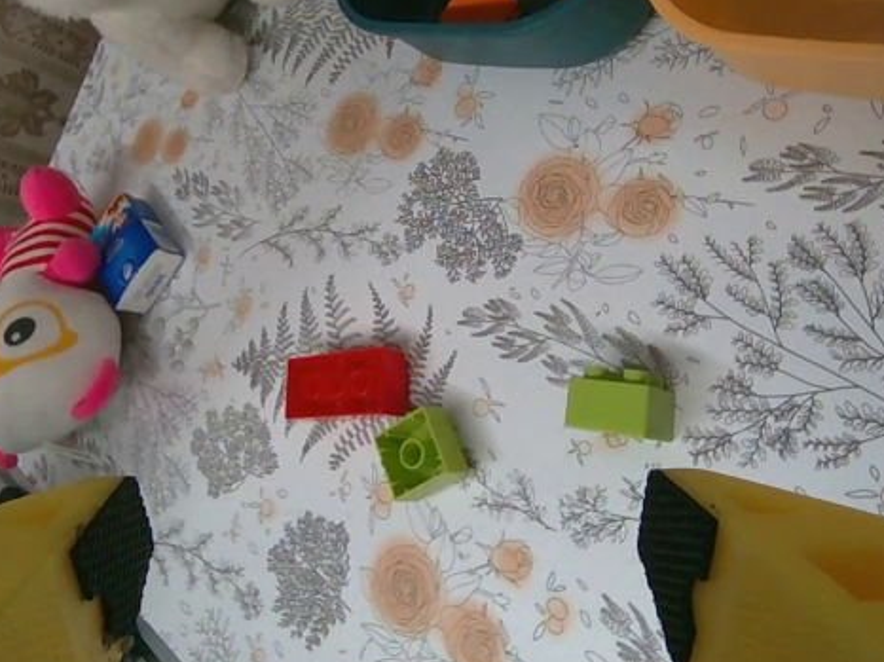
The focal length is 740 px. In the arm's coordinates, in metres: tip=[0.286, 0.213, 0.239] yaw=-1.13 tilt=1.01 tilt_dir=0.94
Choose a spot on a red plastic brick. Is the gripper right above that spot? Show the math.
Red plastic brick: at (363, 382)
Spot straight below the gripper: (777, 520)
Offset right in the picture ≈ -0.168 m
Offset up in the picture ≈ 0.067 m
Picture right, in the arm's axes = (cos(yaw), sin(yaw)) = (cos(-1.13), sin(-1.13)) = (0.427, -0.904)
Picture up, in the arm's axes = (-sin(yaw), cos(yaw)) = (0.904, 0.427)
Move = offset right · picture right + offset up · picture up = -0.168 · (0.427, -0.904) + 0.067 · (0.904, 0.427) = (-0.011, 0.180) m
New position = tip + move = (0.286, 0.213) + (-0.011, 0.180) = (0.275, 0.393) m
Length of the move = √((-0.011)² + 0.180²) = 0.180 m
Lined up (within 0.02 m)? 0.180 ≥ 0.02, so no
